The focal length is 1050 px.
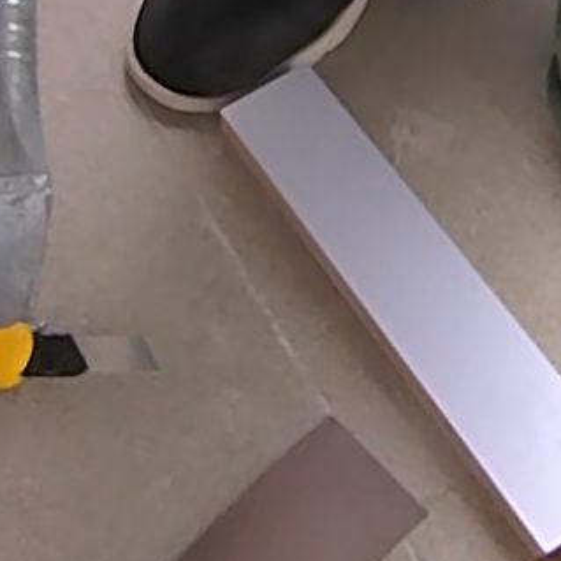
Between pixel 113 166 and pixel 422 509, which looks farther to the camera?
pixel 113 166

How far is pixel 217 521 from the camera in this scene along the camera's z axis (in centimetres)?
45.5

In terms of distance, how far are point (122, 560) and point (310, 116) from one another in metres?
0.23

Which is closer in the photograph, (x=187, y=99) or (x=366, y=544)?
(x=366, y=544)

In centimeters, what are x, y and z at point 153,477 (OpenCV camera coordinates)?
(-5.6, 8.6, 46.3)

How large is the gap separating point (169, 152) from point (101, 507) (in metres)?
0.18

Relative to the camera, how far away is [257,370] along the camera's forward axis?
1.582 ft

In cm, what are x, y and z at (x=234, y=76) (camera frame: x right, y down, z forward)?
(-2.3, -10.0, 50.8)

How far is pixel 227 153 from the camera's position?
524 millimetres

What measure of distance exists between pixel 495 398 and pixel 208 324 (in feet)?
0.43

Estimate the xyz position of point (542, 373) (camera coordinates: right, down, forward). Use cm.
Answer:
(11.4, 4.0, 46.9)

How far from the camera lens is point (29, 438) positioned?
1.535ft

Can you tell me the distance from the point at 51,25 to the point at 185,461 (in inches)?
9.69

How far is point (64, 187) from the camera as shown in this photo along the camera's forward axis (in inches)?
20.15

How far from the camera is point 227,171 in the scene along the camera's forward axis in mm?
521

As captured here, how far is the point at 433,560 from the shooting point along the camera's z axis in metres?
0.46

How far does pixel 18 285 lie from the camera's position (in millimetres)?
492

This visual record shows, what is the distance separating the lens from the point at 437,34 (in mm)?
549

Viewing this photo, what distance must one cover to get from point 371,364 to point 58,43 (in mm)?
236

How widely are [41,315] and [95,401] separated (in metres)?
0.05

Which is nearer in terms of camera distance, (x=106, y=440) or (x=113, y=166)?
(x=106, y=440)
